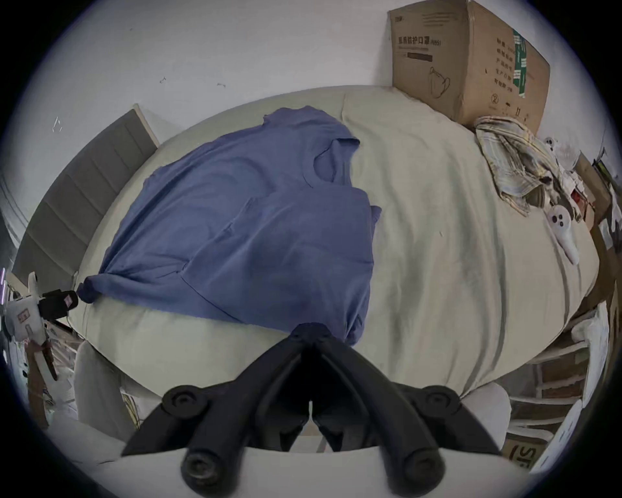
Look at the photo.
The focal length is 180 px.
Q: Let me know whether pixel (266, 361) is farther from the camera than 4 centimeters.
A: Yes
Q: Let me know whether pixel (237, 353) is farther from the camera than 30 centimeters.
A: No
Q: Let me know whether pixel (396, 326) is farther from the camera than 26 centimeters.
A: No
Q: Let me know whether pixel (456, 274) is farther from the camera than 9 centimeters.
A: Yes
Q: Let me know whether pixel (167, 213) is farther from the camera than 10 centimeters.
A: Yes
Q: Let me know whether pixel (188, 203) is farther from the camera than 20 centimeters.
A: Yes
